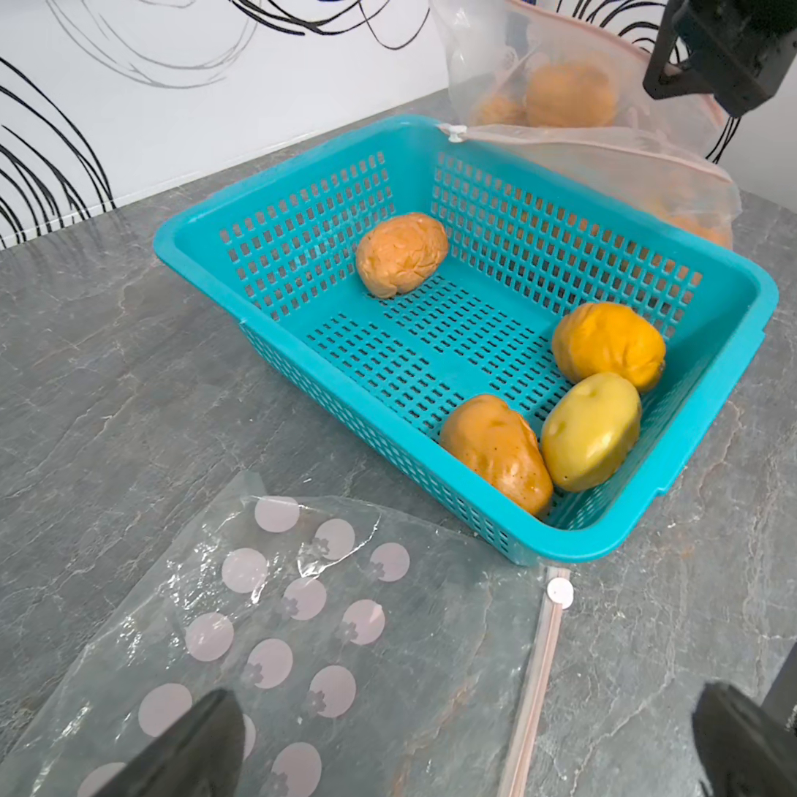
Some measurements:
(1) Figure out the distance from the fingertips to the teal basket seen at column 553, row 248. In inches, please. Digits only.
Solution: 15.1
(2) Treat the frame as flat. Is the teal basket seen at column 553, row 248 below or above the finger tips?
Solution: above
